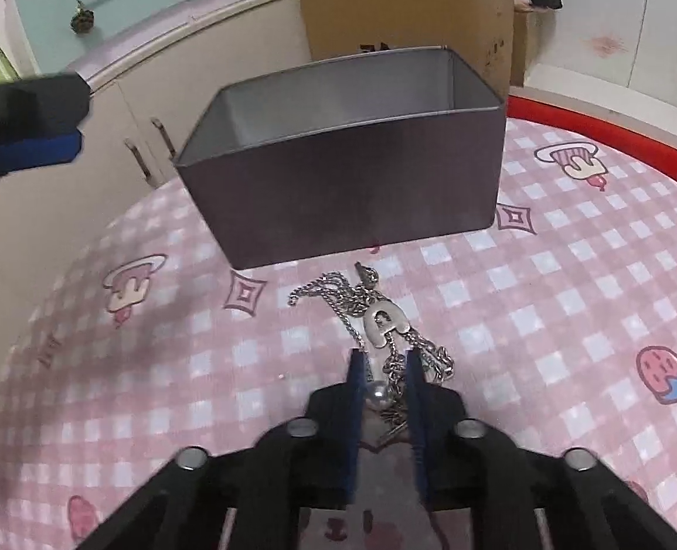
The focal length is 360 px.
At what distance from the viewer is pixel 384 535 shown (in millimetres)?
99

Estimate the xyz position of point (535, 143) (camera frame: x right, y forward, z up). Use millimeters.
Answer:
(133, 210, 91)

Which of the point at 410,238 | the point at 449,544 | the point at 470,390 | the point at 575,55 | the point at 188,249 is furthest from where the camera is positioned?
the point at 575,55

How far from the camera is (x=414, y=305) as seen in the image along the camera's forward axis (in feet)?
0.51

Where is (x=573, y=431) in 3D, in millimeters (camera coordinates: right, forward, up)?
(85, 104, -59)

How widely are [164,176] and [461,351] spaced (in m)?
0.73

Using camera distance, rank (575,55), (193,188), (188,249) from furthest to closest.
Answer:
(575,55) → (188,249) → (193,188)

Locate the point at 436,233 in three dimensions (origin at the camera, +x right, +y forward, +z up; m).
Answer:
(0.048, 0.173, 0.020)

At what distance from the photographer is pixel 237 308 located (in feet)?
0.57

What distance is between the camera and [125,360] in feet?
0.55

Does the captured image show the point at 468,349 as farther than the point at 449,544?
Yes

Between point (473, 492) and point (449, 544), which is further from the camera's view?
point (449, 544)

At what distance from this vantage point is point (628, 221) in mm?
154

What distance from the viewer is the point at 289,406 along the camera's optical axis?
0.14 metres

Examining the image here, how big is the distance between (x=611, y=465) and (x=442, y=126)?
146mm

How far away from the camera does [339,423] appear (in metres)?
0.09

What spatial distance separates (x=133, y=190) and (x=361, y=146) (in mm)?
670

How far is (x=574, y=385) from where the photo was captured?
0.12 metres

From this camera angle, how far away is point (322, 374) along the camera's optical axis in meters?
0.14

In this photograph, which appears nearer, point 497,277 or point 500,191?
point 497,277

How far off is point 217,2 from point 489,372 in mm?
953

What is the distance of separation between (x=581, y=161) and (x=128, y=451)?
1.014 ft

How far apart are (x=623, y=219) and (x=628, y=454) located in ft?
0.43
